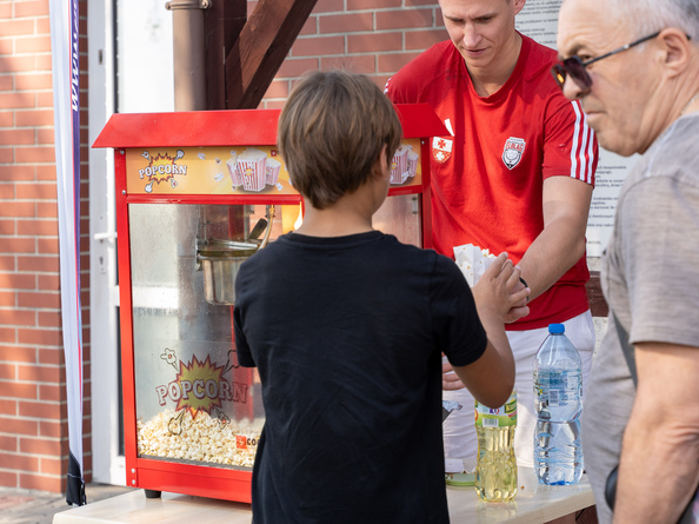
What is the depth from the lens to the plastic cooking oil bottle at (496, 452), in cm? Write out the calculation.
Edges: (513, 390), (512, 499)
Actual size parallel to the image plane ≈ 24.2 cm
Size in the image = √((513 − 512)² + (499 − 390)²) = 109 px
Focal length ≈ 1080 px
Distance from the camera = focal length × actual size ÷ size in the image = 1080 × 24.2 ÷ 109 = 239.8 cm
